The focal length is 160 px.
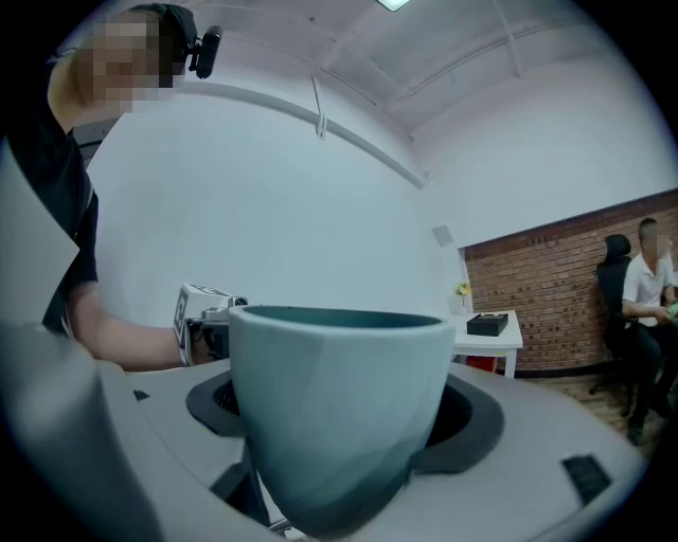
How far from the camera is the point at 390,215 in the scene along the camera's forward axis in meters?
1.00

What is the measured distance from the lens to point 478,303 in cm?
129.9

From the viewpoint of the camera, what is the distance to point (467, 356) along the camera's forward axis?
33.64 inches

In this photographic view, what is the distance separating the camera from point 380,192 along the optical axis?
994 mm

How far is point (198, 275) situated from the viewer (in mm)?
385

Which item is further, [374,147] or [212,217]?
[374,147]

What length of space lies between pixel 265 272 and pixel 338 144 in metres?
0.90

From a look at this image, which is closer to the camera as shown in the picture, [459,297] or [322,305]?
[322,305]

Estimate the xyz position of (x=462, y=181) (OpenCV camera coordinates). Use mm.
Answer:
(1238, -909, 1245)

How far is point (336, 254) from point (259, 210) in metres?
0.36

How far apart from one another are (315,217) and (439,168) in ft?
5.45

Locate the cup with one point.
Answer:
(337, 393)

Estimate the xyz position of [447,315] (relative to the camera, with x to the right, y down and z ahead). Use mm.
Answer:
(1025, 420, 1317)

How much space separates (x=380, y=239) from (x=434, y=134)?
5.803ft

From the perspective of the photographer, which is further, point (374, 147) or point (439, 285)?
point (439, 285)

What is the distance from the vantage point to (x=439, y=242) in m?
1.45

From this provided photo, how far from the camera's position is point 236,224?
47.0cm

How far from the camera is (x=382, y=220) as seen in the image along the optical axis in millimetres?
941
